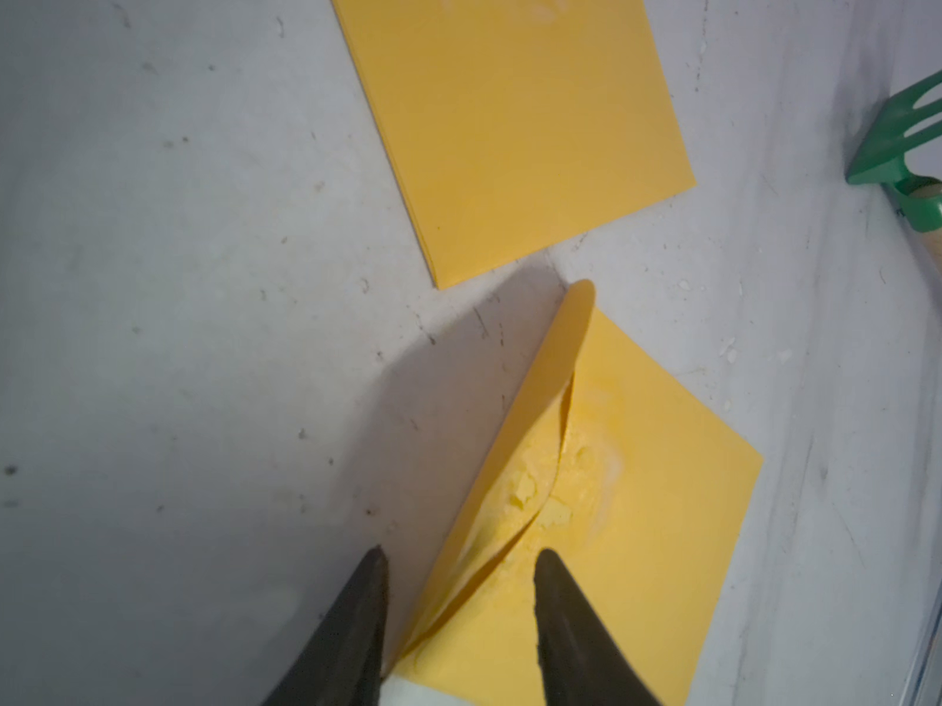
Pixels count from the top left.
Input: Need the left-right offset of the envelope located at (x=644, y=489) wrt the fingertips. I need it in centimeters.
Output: 5.3 centimeters right.
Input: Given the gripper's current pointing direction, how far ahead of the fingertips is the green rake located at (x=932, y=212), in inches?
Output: Around 5.9 inches.
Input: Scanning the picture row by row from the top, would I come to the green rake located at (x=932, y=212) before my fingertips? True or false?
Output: True.
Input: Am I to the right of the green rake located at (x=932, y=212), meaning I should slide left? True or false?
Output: False.
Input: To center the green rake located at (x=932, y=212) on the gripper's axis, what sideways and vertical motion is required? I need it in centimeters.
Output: 24.1 centimeters right, 5.4 centimeters up.
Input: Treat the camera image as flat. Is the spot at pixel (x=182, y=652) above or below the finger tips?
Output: Below.
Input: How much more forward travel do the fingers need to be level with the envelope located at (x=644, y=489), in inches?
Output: Around 1.0 inches.
